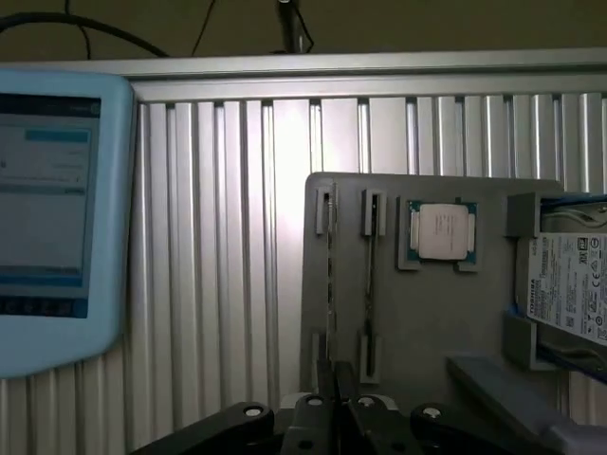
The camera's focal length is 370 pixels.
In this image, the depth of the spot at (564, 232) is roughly 9.3in.
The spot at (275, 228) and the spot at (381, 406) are 8.3in apart.
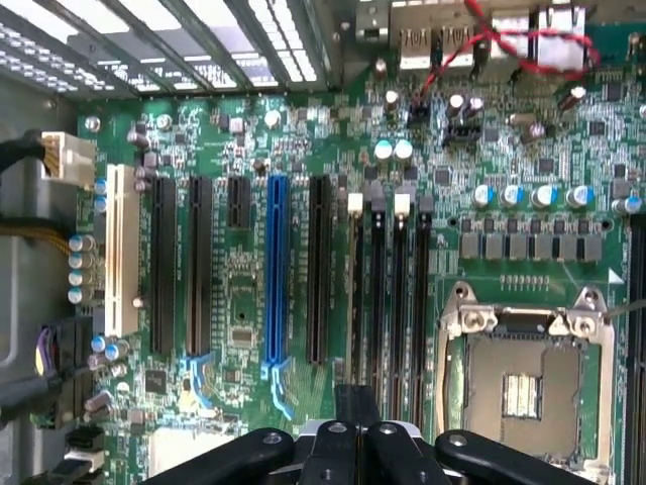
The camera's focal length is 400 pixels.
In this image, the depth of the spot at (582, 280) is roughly 7.1in.
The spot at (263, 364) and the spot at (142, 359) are 2.8in apart.
